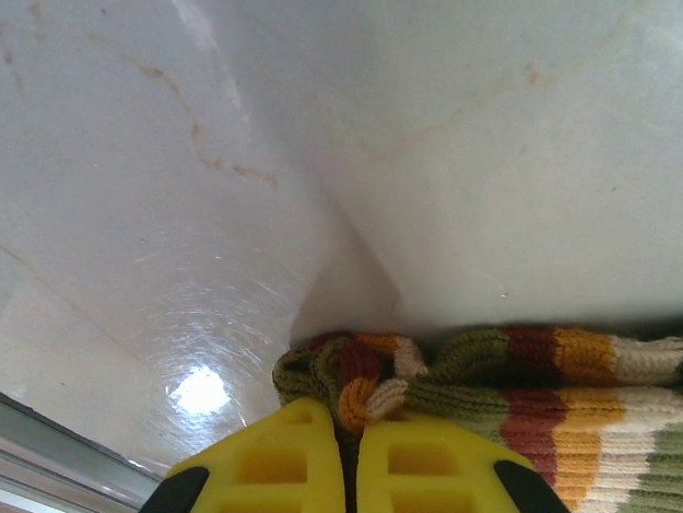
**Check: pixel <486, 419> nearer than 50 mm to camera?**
No

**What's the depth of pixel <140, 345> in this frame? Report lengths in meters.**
0.096 m

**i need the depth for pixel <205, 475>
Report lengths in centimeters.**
6.1 cm

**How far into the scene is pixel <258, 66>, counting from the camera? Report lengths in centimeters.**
5.0 cm

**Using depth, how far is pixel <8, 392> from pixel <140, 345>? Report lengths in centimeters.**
5.7 cm

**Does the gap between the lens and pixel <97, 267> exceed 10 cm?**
No

